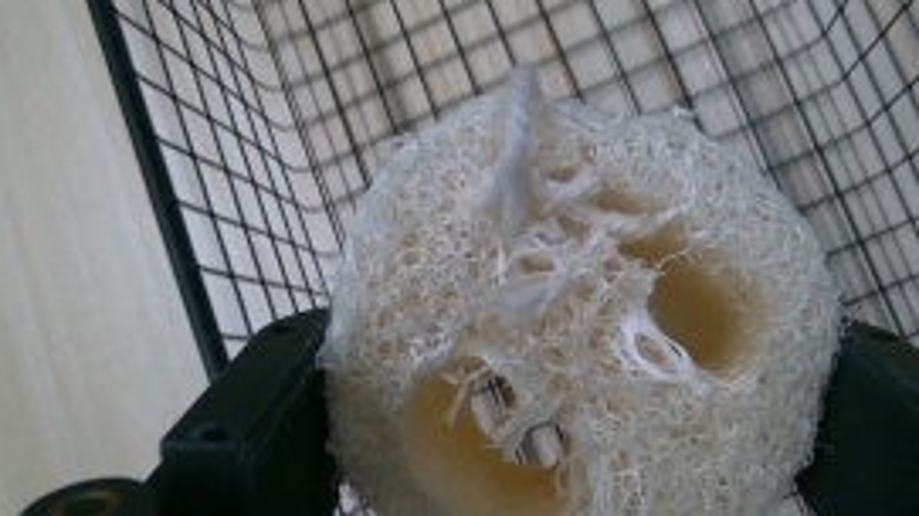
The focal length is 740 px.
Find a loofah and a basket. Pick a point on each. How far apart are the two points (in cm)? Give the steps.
Loofah: pixel (581, 344), depth ≈ 7.1 cm
Basket: pixel (818, 22), depth ≈ 19.3 cm
Difference in the image plane ≈ 10.9 cm
Depth difference = 19.3 − 7.1 = 12.2 cm
Straight-line distance = √(difference in the image plane² + depth difference²) = √(10.9² + 12.2²) = 16.4 cm
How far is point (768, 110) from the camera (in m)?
0.194
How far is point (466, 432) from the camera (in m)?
0.076
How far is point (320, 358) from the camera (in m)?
0.082
